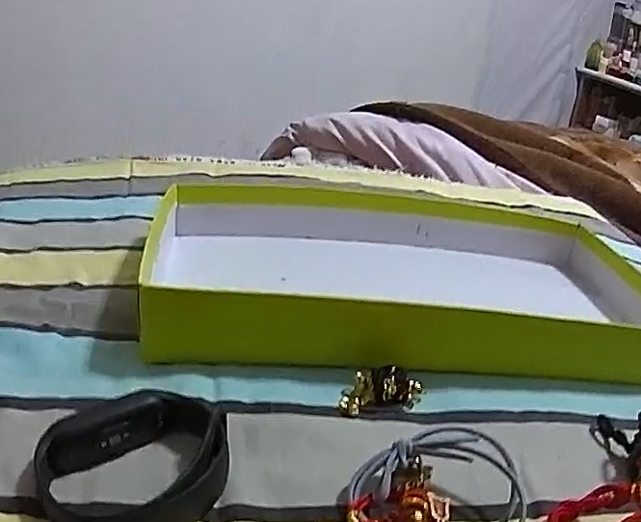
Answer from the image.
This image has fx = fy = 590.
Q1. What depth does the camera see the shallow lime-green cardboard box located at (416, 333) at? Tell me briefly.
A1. Depth: 24.1 cm.

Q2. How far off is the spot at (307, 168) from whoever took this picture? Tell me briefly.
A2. 53.5 cm or so.

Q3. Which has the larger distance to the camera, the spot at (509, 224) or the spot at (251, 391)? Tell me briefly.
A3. That's the spot at (509, 224).

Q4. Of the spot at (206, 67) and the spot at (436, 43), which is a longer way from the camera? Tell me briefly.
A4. The spot at (436, 43) is further away.

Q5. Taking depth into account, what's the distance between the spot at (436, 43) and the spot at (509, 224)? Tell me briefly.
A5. Approximately 159.0 cm.

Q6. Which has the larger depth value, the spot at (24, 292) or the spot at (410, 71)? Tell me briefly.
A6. The spot at (410, 71) is the more distant one.

